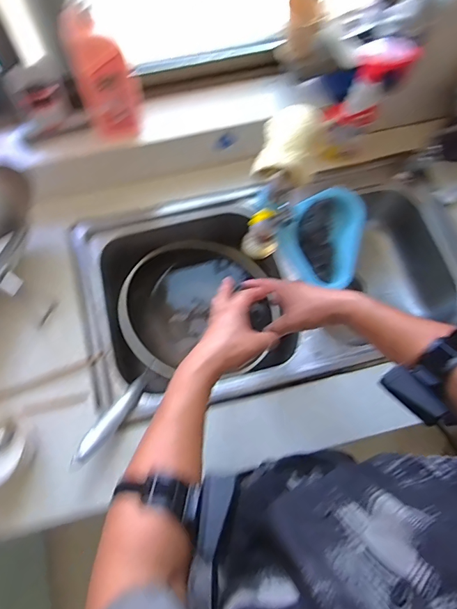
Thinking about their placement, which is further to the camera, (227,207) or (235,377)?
(227,207)

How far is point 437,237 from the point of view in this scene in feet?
2.89

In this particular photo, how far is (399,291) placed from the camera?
3.223 feet

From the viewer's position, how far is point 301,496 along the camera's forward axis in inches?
16.20

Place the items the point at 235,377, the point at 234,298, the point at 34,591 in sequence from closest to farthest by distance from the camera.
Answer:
the point at 234,298
the point at 235,377
the point at 34,591

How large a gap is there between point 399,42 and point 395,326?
45.1 centimetres

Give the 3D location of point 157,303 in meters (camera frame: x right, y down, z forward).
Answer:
(-0.157, -0.002, 0.912)

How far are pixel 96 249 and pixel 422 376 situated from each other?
62.6cm

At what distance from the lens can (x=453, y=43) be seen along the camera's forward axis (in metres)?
0.77

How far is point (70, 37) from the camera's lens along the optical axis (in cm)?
59.0

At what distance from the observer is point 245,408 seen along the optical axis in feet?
2.49

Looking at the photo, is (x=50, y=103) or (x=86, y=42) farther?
(x=50, y=103)

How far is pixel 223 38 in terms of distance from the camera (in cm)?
70.2

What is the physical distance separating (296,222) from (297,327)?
0.31 metres

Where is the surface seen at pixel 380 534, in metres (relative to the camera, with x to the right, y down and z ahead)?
(0.117, 0.178, 0.337)

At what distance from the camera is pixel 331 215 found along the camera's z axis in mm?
877

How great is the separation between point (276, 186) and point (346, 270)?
0.38m

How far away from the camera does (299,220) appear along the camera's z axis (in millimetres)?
842

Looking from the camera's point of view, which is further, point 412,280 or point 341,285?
point 412,280

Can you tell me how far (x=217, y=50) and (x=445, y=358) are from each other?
62.9 cm

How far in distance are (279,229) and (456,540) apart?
64.0cm

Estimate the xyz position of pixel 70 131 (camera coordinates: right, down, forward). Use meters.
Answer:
(-0.301, -0.330, 0.763)

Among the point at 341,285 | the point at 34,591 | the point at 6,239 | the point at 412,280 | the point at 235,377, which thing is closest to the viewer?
the point at 6,239
